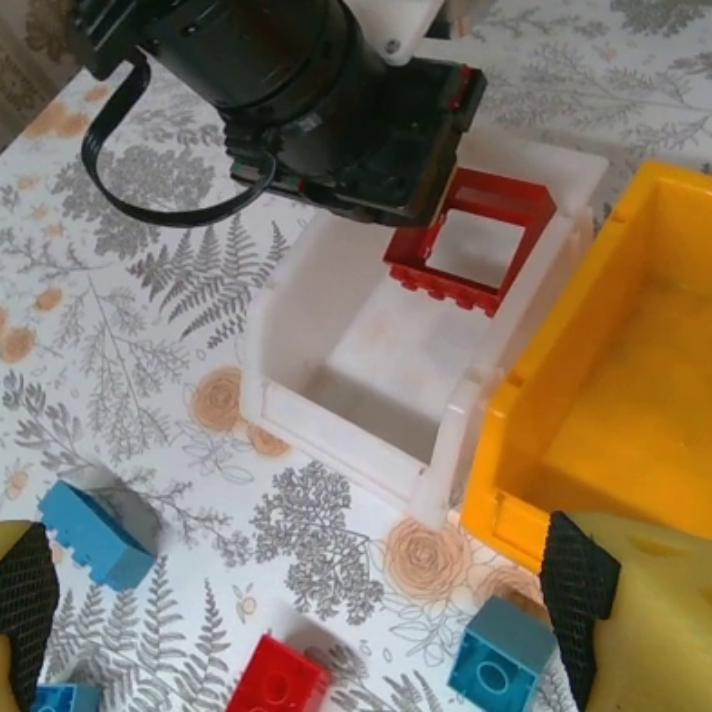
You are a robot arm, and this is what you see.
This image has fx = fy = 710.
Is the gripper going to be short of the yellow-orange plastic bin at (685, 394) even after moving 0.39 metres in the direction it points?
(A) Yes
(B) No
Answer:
(B)
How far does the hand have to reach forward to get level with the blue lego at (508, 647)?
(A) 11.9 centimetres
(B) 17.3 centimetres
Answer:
(A)
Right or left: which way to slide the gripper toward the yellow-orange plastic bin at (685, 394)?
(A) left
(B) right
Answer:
(B)
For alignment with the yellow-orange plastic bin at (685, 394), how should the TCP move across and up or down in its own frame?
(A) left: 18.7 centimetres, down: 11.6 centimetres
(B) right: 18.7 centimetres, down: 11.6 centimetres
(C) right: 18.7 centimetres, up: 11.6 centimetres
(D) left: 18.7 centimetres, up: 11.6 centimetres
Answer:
(B)
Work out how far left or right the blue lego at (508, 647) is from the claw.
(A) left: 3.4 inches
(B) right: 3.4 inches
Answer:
(B)
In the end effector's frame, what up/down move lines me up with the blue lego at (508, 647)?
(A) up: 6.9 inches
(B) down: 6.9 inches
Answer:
(B)
